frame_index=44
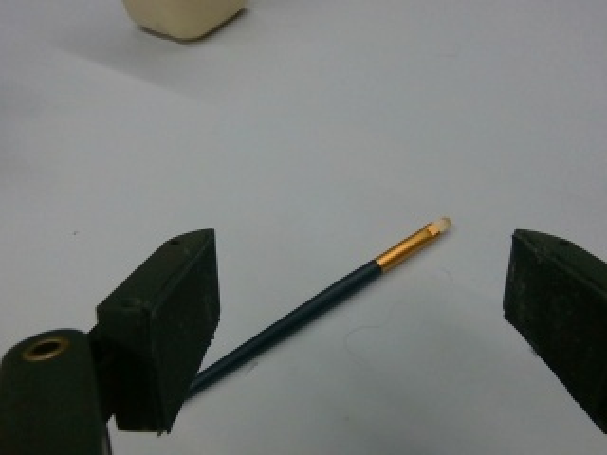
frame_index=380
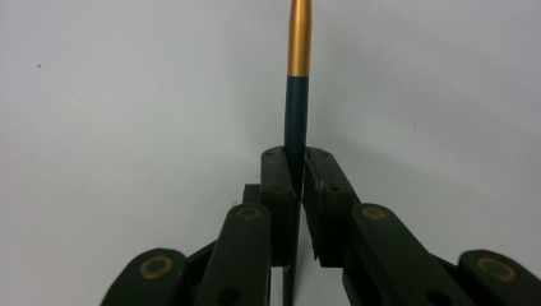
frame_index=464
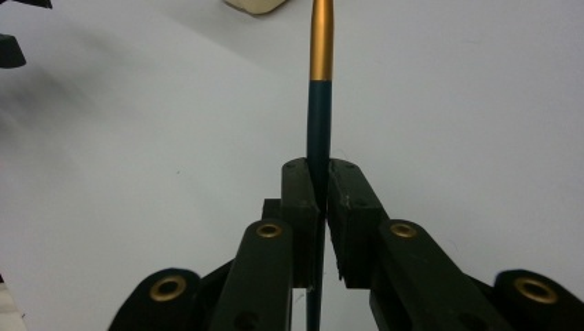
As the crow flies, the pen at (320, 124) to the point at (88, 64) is 31.9cm.
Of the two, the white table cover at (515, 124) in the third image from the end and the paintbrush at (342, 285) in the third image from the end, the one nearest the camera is the paintbrush.
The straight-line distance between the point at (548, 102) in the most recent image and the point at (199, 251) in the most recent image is 25.8cm.
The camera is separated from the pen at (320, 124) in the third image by 8.2cm.
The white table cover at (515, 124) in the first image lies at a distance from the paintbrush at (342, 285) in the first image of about 14.9cm.
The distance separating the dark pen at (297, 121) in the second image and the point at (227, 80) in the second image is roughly 6.2cm.
